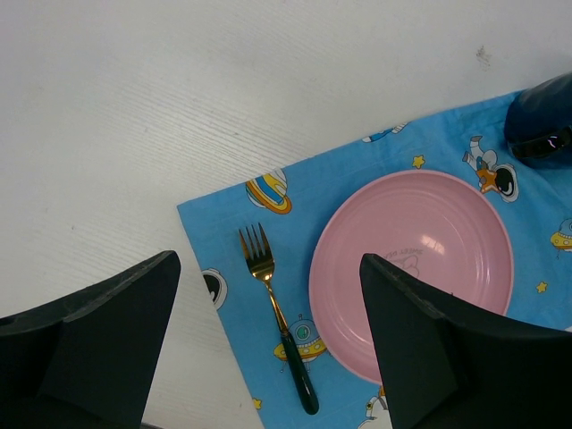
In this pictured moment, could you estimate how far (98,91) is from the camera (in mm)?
282

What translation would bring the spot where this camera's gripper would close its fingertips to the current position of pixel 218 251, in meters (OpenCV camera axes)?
(-0.051, 0.011, 0.155)

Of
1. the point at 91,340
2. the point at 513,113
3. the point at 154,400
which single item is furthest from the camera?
the point at 513,113

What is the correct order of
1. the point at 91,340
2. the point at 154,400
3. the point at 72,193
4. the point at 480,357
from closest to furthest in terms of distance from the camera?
the point at 480,357 → the point at 91,340 → the point at 72,193 → the point at 154,400

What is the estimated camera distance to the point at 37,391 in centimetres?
6.6

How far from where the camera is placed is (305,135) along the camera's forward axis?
0.311m

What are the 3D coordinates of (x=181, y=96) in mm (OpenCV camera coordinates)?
(-85, -103, 292)

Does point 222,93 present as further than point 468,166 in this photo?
No

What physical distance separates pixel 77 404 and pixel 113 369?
1.7 cm

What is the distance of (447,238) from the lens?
0.334 meters

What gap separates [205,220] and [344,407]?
0.224 meters

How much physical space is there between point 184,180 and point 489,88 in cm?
30.4

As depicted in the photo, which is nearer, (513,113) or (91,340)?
(91,340)

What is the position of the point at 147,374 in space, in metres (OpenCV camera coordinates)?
(-0.046, 0.053, 0.119)

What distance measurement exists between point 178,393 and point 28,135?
9.85 inches

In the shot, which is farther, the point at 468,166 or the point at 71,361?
the point at 468,166

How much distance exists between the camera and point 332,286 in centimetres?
31.6

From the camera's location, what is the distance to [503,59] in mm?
339

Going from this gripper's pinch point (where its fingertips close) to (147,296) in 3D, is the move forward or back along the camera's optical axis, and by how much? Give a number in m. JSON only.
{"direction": "back", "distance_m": 0.032}

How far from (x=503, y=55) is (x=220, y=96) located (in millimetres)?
278

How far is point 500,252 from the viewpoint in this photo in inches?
12.98

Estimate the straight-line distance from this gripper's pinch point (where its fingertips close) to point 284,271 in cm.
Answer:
16.8

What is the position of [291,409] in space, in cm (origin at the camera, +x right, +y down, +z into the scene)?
(0.8, 17.9, 32.7)

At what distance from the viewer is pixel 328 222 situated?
0.967ft

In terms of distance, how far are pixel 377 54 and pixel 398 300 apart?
0.281 m

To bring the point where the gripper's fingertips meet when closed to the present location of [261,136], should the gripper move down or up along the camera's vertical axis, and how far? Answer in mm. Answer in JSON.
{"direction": "up", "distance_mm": 90}

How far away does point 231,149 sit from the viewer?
0.302m
